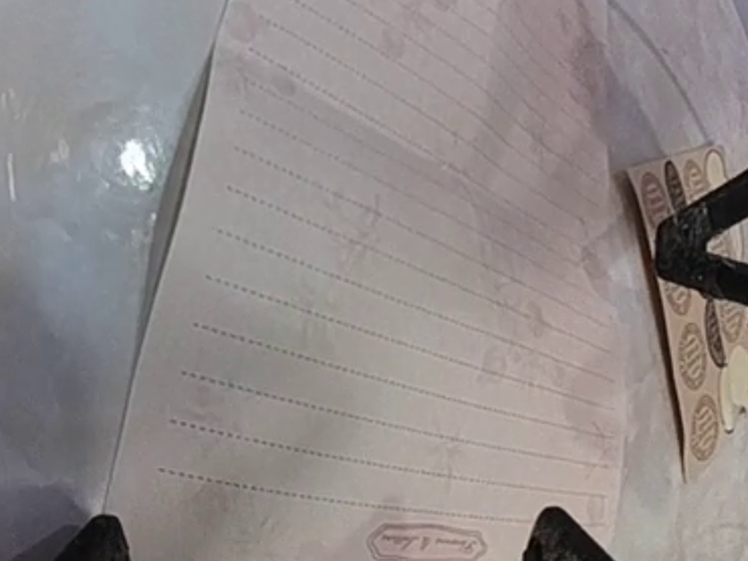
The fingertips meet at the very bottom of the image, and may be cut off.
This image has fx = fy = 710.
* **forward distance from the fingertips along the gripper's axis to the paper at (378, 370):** 47 millimeters
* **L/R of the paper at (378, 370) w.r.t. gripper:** right
